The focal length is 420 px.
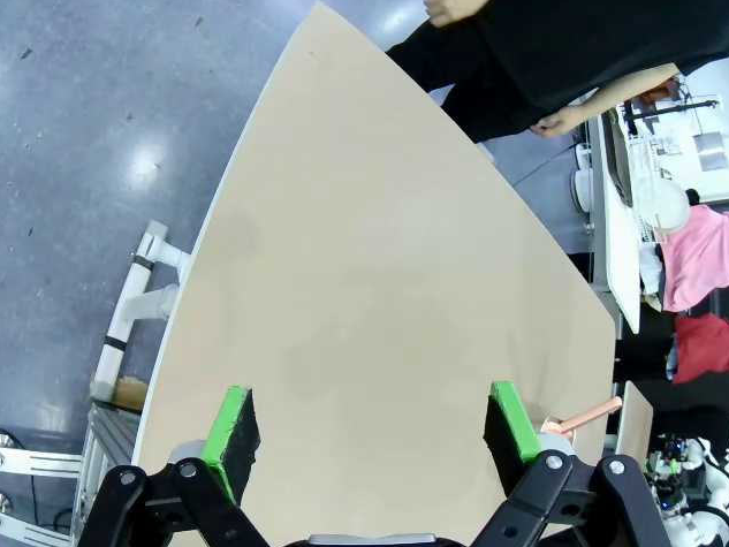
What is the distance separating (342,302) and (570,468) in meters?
0.299

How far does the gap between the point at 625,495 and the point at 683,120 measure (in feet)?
15.339

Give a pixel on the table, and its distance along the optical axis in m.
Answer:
(378, 296), 0.411 m

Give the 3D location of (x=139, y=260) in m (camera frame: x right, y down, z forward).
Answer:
(-0.535, -0.031, 0.900)

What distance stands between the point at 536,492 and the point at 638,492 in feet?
0.091

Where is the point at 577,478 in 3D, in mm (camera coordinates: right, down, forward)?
(55, 53, 90)

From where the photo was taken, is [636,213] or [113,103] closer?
[113,103]

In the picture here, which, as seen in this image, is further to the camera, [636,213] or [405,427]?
[636,213]

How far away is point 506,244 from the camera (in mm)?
612

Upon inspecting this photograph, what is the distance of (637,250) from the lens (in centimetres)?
154.9

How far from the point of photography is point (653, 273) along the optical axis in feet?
5.913

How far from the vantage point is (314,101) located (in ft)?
1.241

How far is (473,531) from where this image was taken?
0.496 m

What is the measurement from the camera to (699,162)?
3119mm

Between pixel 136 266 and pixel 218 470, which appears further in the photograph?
pixel 136 266

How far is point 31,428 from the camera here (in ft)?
2.377

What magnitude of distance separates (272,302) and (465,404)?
0.986ft

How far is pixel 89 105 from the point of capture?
2.831 ft
